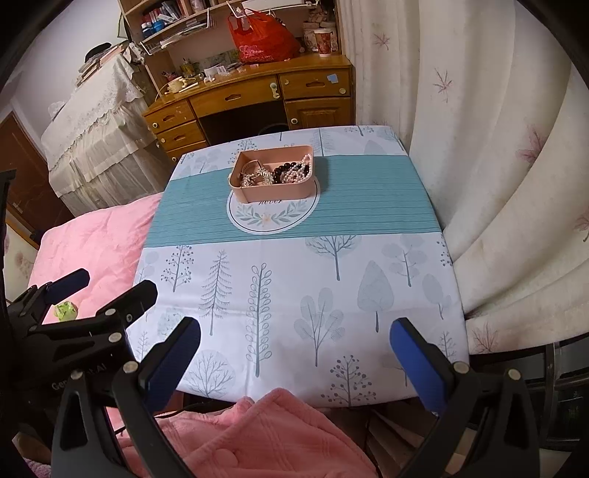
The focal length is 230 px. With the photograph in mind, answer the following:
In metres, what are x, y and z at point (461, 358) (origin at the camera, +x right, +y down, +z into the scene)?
(0.265, 0.168, 0.257)

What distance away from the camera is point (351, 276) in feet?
1.171

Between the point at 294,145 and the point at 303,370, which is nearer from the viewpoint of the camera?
the point at 303,370

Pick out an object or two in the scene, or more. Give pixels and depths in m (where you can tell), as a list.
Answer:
- table (368, 220): 0.402 m
- pink tray (274, 191): 0.434 m
- pearl necklace (300, 171)

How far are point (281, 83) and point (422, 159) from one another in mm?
821

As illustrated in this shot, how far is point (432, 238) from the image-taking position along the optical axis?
363 millimetres

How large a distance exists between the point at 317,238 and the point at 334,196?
0.105 m

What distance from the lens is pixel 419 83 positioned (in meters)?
0.299

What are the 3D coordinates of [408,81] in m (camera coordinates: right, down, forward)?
(0.286, -0.437, 0.394)

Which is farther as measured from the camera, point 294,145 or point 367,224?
point 294,145

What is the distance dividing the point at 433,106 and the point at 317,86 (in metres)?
0.784

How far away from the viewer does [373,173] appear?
1.501ft

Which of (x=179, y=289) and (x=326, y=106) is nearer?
(x=179, y=289)

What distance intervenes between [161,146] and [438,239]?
5.165 feet

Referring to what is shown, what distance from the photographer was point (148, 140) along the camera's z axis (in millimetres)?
1101

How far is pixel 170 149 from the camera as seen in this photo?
46.21 inches

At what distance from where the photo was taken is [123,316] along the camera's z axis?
9.8 centimetres

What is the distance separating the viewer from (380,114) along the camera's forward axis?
665mm
